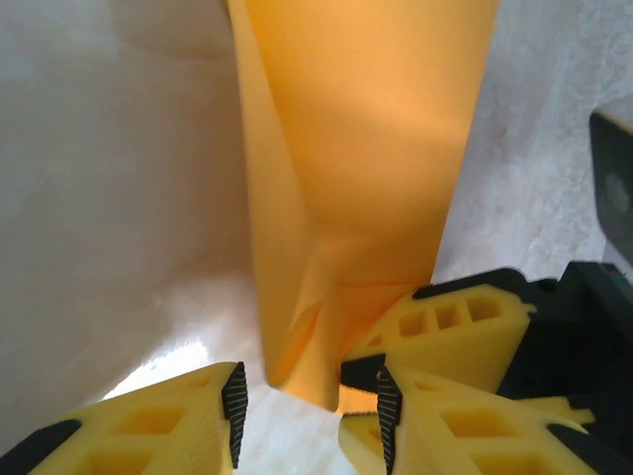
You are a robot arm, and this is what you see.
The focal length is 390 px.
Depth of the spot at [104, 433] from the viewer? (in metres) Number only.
0.060

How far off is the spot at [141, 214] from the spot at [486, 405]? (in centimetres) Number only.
8.2

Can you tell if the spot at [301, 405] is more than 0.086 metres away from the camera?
yes

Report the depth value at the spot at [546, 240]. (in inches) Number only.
12.5

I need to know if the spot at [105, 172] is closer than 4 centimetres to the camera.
no

